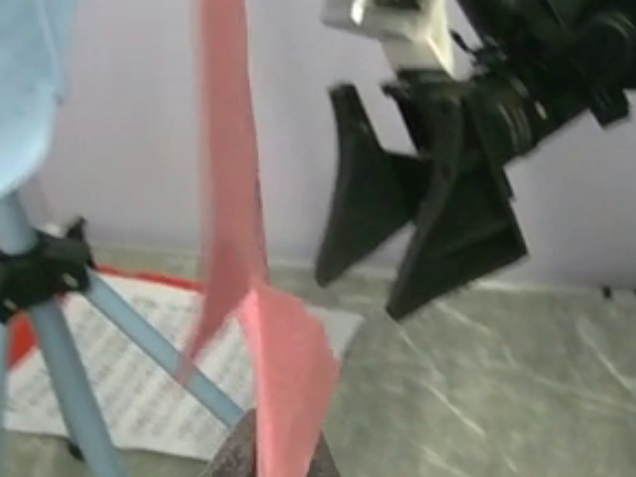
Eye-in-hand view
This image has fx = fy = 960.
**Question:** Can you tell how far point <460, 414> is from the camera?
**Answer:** about 29.9 inches

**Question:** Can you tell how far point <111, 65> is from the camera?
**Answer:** about 38.5 inches

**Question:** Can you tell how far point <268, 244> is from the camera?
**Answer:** about 40.7 inches

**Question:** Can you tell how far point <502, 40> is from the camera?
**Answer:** about 22.0 inches

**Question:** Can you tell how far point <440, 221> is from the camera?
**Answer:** about 19.8 inches

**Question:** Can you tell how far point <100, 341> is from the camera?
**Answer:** about 35.6 inches

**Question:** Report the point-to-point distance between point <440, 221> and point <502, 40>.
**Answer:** about 4.9 inches

